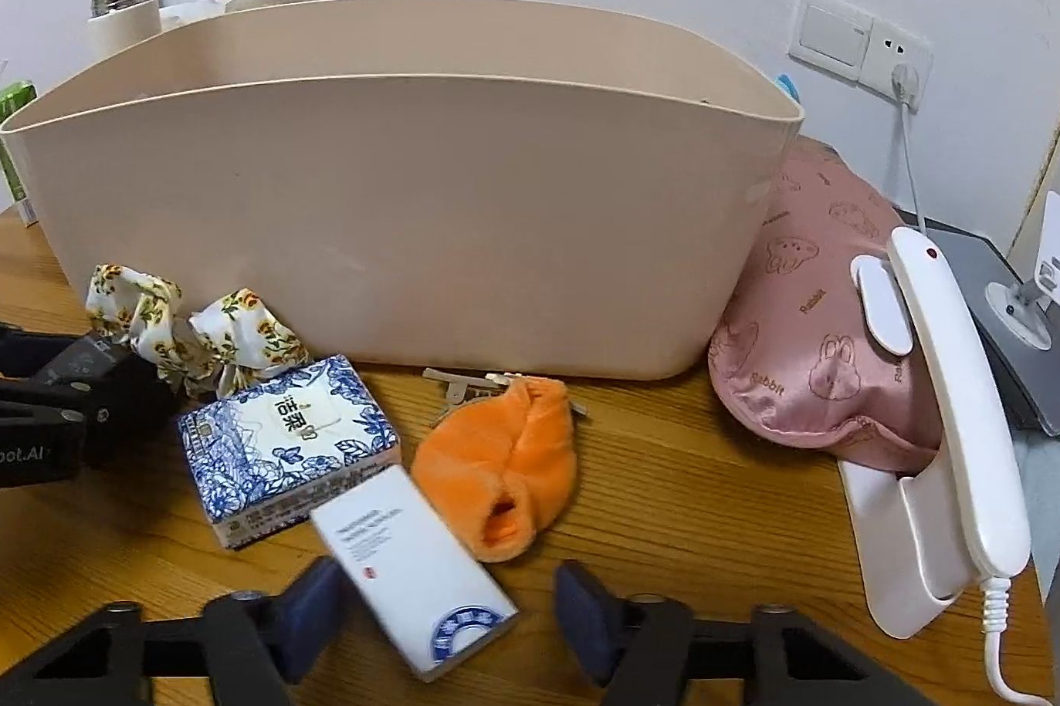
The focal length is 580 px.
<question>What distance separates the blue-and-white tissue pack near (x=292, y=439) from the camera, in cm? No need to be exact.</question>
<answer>17</answer>
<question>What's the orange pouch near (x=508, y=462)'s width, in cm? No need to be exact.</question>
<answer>5</answer>
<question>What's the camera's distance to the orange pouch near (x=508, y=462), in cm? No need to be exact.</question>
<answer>17</answer>
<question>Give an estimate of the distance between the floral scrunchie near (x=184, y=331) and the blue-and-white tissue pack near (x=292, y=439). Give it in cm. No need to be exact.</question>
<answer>6</answer>
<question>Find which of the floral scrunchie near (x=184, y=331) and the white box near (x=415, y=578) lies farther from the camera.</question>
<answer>floral scrunchie</answer>
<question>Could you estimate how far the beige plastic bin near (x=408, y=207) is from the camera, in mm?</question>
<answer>159</answer>
